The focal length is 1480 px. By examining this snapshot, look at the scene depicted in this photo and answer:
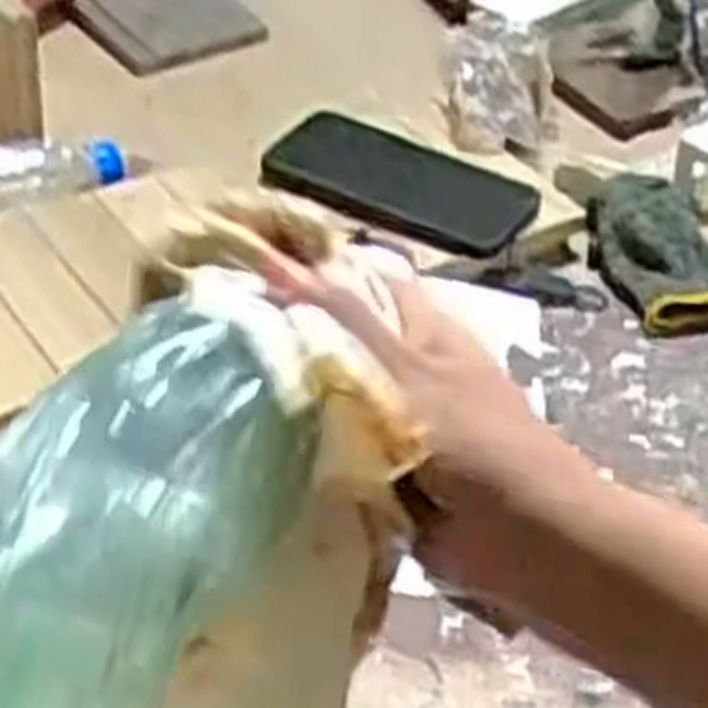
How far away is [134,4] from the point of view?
1233 mm

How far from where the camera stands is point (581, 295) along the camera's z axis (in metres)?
0.943

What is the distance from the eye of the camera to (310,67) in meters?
1.184

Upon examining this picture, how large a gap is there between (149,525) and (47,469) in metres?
0.033

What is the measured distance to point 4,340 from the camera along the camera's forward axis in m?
0.843

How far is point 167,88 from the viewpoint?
1147 mm

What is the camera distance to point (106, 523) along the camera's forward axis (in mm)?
423

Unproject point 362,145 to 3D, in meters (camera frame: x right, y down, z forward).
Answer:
(0.006, -0.141, 1.000)

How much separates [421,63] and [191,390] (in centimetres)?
73.1

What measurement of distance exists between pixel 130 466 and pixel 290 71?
2.640 feet

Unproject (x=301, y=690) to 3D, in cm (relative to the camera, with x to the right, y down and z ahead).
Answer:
(-1.7, 10.8, 47.8)

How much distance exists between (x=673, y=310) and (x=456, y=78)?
0.881ft

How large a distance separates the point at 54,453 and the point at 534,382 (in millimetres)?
471

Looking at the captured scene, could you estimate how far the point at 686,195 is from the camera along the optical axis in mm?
967

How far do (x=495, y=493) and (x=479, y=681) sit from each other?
0.237 metres

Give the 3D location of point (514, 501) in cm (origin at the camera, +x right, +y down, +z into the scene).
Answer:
(5.0, 4.6, 45.8)

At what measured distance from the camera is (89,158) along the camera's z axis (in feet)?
3.280

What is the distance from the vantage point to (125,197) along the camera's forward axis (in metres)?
0.964
